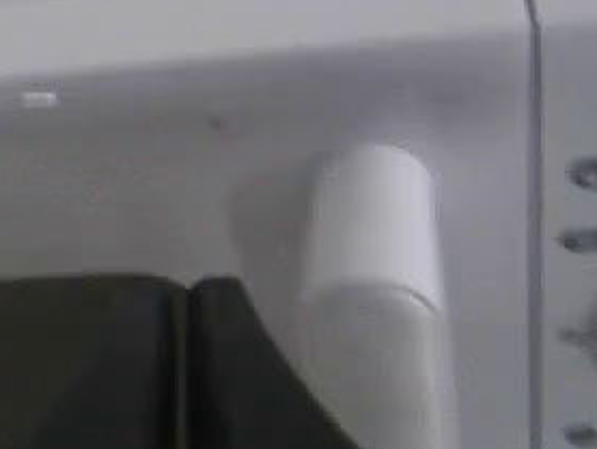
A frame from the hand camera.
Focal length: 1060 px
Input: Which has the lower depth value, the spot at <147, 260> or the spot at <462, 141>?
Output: The spot at <462, 141> is in front.
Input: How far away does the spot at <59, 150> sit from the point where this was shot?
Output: 187 millimeters or so.
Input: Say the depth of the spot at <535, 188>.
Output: That's 187 millimeters.
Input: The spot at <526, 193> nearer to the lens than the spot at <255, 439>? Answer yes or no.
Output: No
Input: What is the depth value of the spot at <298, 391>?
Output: That's 94 millimeters.
